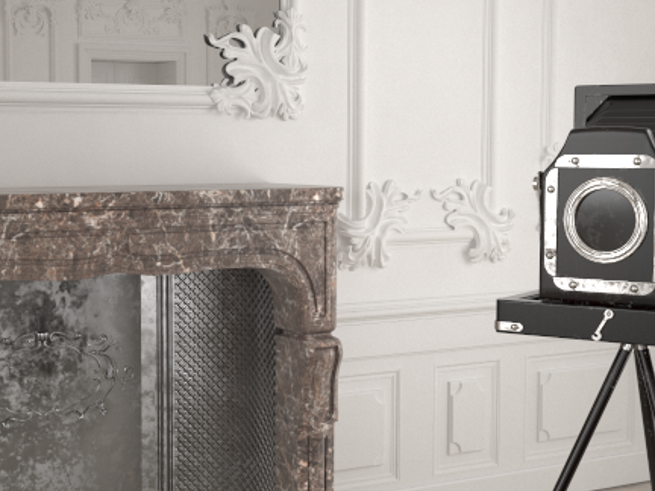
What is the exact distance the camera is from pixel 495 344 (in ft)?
16.5

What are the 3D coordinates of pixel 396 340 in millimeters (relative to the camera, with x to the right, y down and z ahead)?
(241, 335, 4767)

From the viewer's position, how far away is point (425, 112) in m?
4.80

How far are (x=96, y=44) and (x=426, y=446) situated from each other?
6.23 ft

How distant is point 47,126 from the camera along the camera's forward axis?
4017mm

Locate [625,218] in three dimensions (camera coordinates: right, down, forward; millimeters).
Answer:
(651, -58, 2990)

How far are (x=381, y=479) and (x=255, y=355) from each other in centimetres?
84

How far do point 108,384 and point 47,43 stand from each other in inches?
43.8

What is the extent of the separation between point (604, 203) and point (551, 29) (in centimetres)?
219

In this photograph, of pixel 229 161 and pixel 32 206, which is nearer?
pixel 32 206

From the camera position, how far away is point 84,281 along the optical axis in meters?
4.24

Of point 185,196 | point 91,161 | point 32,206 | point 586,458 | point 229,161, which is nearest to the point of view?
point 32,206

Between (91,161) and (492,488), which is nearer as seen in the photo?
(91,161)

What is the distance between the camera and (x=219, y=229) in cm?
384

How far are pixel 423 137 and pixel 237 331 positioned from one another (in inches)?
41.2

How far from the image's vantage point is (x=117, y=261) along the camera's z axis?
3.67 meters

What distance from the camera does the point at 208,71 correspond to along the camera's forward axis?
4.31 m

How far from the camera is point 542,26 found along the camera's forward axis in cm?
508

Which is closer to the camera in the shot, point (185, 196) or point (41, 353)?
point (185, 196)

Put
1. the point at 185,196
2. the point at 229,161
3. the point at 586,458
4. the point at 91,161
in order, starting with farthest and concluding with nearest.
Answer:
1. the point at 586,458
2. the point at 229,161
3. the point at 91,161
4. the point at 185,196

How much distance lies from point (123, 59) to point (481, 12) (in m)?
1.44

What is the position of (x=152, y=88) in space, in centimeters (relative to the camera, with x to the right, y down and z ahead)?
(-55, -49, 420)

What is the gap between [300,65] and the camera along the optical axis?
449 centimetres
